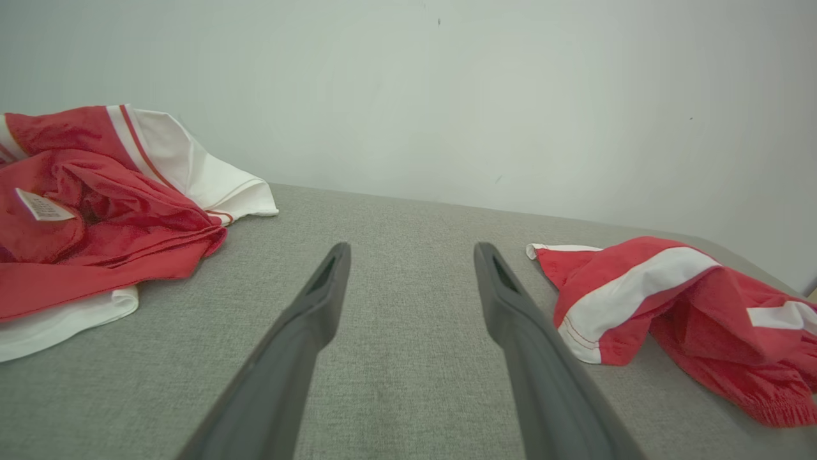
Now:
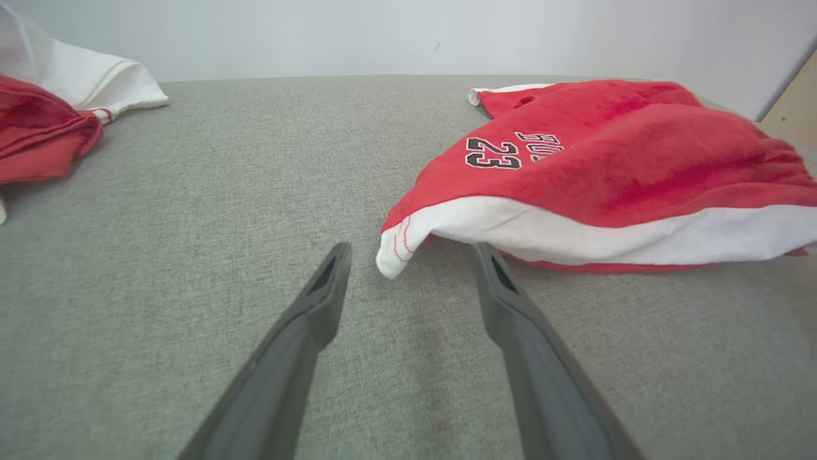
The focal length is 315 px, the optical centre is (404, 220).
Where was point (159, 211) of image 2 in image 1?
[258, 331]
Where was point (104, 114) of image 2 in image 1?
[227, 219]
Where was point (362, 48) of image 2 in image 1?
[434, 173]
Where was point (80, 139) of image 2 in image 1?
[207, 244]
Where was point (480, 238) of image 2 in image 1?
hidden
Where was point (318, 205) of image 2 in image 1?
[390, 354]
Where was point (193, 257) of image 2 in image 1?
hidden
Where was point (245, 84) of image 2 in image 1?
[337, 203]
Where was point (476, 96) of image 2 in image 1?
[533, 251]
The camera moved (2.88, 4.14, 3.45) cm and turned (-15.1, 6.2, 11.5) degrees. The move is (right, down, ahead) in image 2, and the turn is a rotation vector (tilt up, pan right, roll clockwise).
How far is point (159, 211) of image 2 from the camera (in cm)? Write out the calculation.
Same point in image 1: (258, 331)
Lens distortion: small
Without the rotation = (258, 331) rotated by (15.1, -6.2, -11.5) degrees = (243, 277)
Disparity in x = 243 − 159 = 84 px
Pixels from centre = 243 − 404 = -161 px
Depth = (focal length × move right − pixels from centre × move ahead) / disparity = (315 × 2.88 − (-161) × 3.45) / 84 = (907.2 − (-555.45)) / 84 = 1462.65 / 84 = 17.4 cm
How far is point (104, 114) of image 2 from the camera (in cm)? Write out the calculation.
Same point in image 1: (227, 219)
Lens distortion: too large to triangulate
Depth by eye ≈ 22.2 cm
